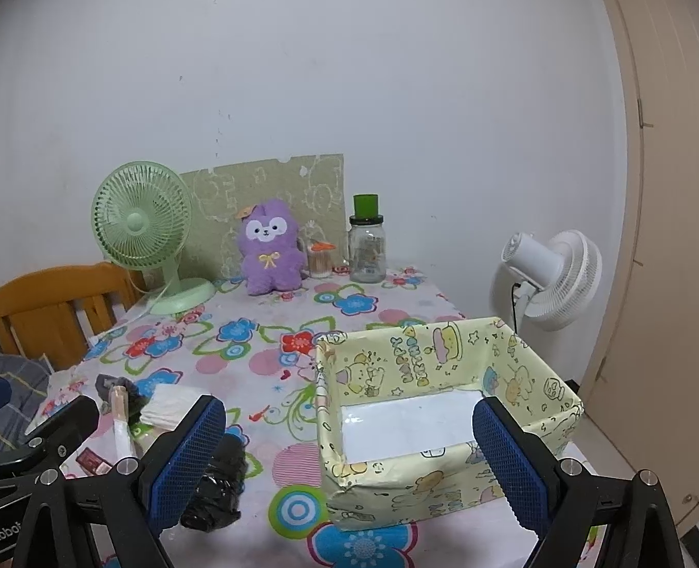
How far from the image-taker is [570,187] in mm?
813

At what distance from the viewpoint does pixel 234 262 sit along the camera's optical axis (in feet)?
2.520

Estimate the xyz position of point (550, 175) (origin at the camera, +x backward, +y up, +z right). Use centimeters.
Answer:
(-79.5, 35.0, 61.6)

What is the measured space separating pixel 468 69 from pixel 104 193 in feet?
2.937

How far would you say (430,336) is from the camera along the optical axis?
305 mm

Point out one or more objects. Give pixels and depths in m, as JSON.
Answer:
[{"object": "yellow cartoon-print box", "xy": [433, 370], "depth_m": 0.314}, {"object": "white floor fan", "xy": [556, 278], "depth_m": 0.682}]

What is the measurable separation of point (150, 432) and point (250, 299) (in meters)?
0.397

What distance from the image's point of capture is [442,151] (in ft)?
2.436

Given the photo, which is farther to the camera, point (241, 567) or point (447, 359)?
point (447, 359)

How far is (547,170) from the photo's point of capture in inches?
31.06

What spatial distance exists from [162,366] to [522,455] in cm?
49.1

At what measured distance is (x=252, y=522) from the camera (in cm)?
19.9

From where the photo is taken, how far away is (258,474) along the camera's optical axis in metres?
0.250

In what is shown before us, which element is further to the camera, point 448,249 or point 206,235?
point 448,249

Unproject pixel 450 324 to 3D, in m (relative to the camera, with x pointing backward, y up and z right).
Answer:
(-0.305, -0.040, 0.101)

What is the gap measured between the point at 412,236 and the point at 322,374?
24.85 inches

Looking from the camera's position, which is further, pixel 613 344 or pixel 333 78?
pixel 613 344

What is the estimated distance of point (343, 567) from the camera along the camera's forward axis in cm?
16.3
